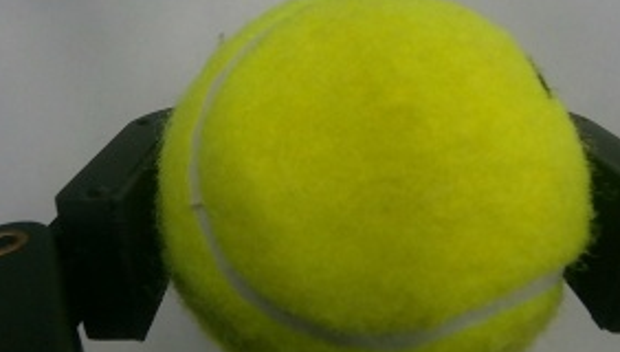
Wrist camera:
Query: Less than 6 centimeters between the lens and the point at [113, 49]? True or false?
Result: false
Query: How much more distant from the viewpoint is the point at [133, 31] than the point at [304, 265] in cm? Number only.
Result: 9.2
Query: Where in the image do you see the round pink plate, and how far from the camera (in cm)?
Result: not in frame
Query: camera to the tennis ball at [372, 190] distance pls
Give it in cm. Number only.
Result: 6.5
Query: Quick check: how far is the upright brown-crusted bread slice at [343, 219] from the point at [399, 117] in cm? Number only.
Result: can't see any upright brown-crusted bread slice
